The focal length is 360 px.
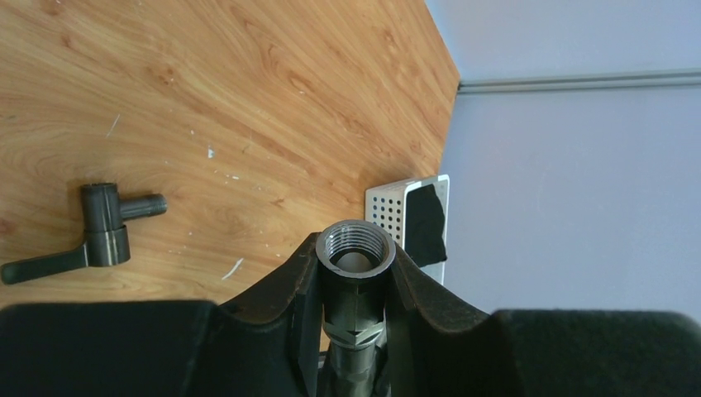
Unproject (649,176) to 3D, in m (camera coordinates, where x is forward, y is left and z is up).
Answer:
(0.752, -0.624, 0.054)

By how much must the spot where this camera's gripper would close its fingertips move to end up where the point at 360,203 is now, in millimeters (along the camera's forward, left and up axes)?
(479, -8, 15)

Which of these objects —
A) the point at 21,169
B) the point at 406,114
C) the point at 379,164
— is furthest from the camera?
the point at 406,114

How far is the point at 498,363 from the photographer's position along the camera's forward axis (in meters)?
0.04

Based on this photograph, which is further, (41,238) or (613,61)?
(613,61)

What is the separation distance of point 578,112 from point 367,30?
0.59 m

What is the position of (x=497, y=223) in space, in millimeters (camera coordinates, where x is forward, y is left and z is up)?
(882, -348, -53)

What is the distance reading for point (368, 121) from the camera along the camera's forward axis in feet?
2.01

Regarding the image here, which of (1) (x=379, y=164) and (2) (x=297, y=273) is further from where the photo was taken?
(1) (x=379, y=164)

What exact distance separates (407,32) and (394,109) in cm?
15.3

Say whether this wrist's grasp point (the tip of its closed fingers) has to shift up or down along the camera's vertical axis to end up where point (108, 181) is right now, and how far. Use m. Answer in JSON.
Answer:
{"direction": "up", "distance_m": 0.036}

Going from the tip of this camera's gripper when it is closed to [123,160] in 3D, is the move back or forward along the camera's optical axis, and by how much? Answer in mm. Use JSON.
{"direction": "forward", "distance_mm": 156}

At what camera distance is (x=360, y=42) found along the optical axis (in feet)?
1.86

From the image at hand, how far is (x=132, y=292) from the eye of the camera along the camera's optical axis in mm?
325

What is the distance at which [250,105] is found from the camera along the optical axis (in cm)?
40.8

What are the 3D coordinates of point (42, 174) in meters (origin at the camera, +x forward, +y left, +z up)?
(0.261, 0.233, 0.020)

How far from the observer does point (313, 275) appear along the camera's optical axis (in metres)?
0.10

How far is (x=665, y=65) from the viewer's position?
766 millimetres

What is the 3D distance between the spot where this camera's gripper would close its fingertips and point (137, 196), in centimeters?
26.0

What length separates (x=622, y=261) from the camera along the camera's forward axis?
735 mm

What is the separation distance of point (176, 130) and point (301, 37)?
21.2 cm

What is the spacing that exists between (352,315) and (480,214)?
2.759 ft

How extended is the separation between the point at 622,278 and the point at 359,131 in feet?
2.05

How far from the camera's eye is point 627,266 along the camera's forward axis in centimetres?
72.8

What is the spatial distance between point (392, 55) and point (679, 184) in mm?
645

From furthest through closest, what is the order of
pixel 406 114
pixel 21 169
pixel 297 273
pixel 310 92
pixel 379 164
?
pixel 406 114, pixel 379 164, pixel 310 92, pixel 21 169, pixel 297 273

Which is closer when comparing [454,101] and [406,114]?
[406,114]
